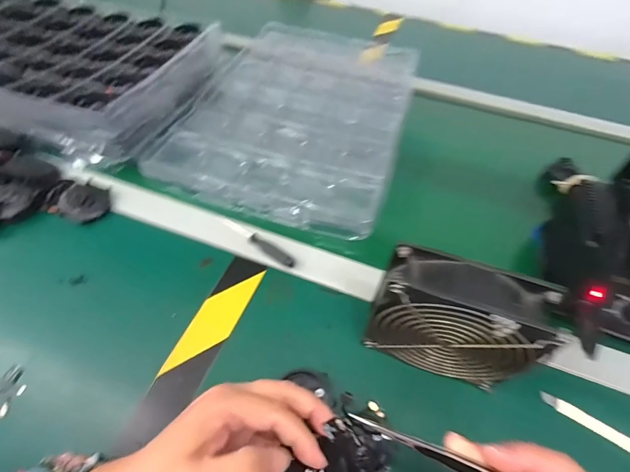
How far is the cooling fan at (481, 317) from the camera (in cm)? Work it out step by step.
Edge pixels: (380, 284), (572, 338)
True size parallel to the image plane: about 16.1 cm
Size in the image = sqrt((572 - 380)^2 + (338 - 284)^2) = 199 px
Focal length: about 340 px
Depth = focal length * true size / size in the image = 340 * 16.1 / 199 = 27.5 cm
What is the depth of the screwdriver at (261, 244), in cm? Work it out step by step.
Edge pixels: (224, 218), (294, 265)
True size parallel to the image plane: about 9.4 cm
Size in the image = sqrt((294 - 224)^2 + (265 - 218)^2) = 84 px
Depth = focal length * true size / size in the image = 340 * 9.4 / 84 = 38.0 cm
